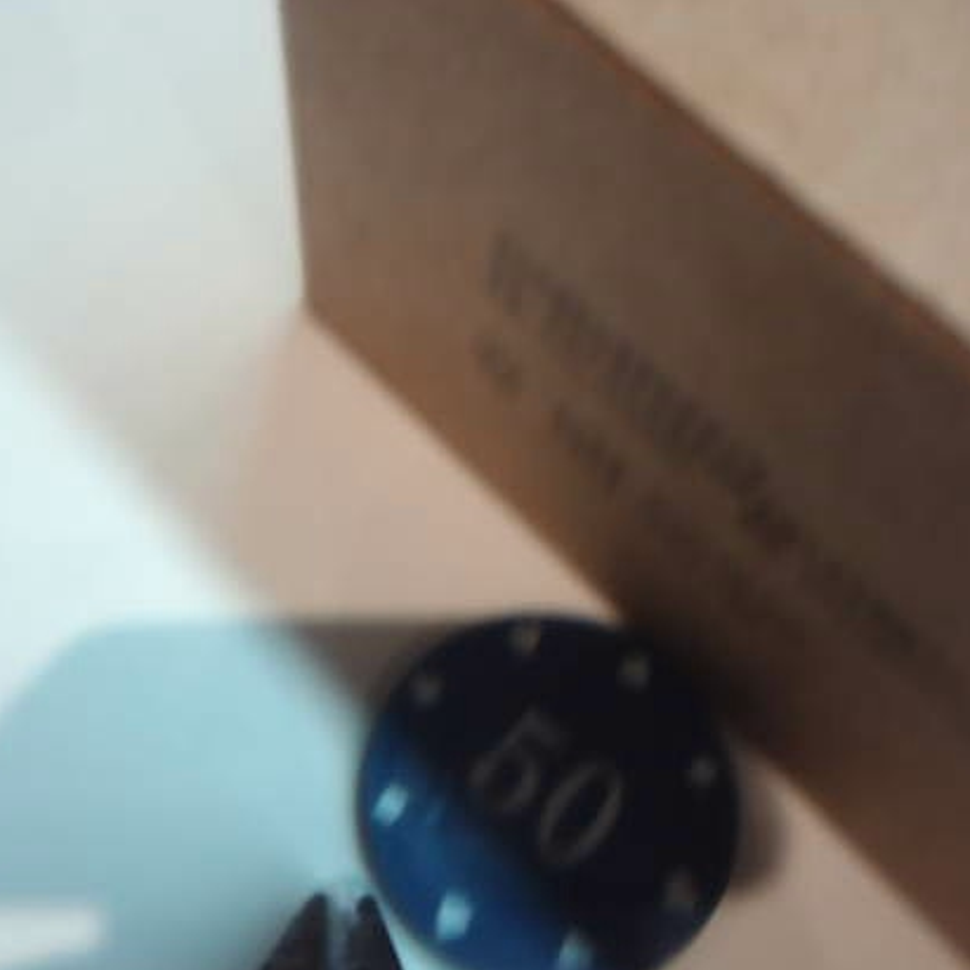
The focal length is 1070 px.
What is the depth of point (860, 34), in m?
0.061
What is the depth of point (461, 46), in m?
0.073
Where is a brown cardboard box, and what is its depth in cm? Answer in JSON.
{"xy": [817, 390], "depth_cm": 6.8}
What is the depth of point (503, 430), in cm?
10.7
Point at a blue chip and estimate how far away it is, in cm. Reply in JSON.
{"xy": [551, 787], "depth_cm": 10.6}
